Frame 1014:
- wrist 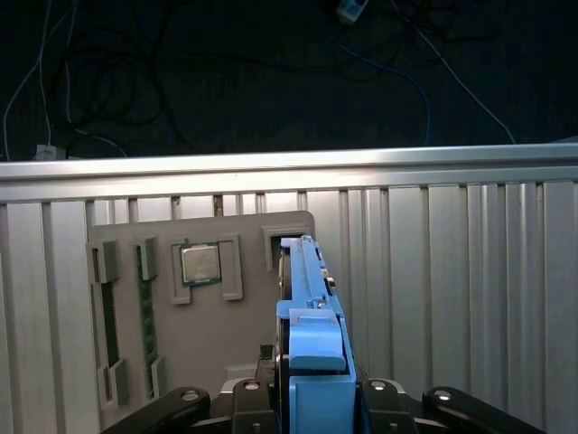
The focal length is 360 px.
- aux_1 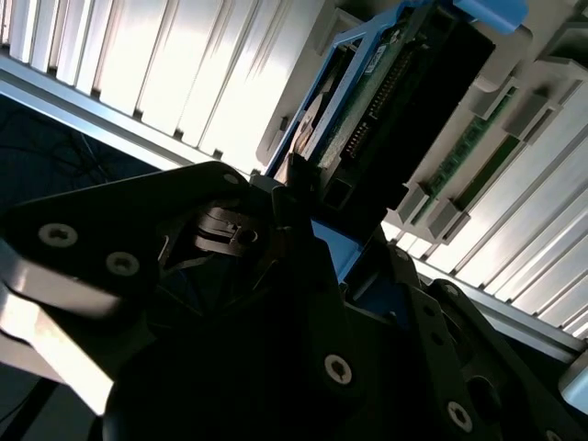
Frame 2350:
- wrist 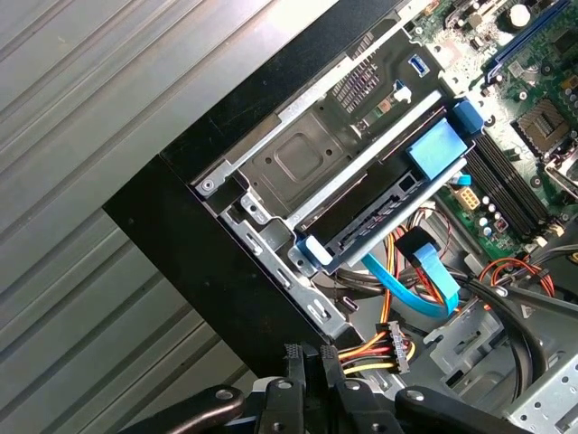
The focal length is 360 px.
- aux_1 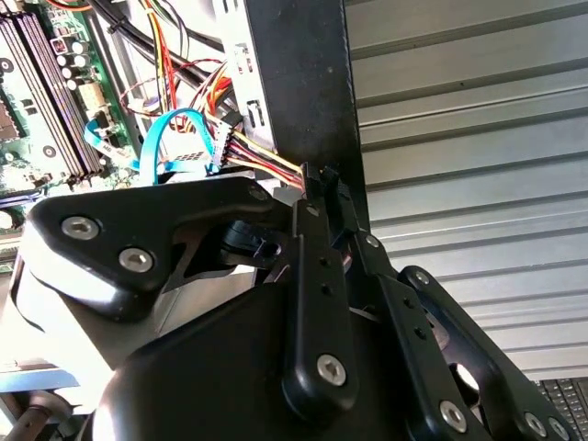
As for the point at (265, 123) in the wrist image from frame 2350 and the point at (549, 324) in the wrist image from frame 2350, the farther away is the point at (549, 324) in the wrist image from frame 2350.
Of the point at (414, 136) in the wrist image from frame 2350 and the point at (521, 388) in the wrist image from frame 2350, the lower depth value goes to the point at (414, 136) in the wrist image from frame 2350.
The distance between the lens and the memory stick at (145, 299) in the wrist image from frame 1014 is 32 cm.
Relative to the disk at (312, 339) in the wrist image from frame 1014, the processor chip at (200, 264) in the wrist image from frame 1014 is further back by 22 cm.
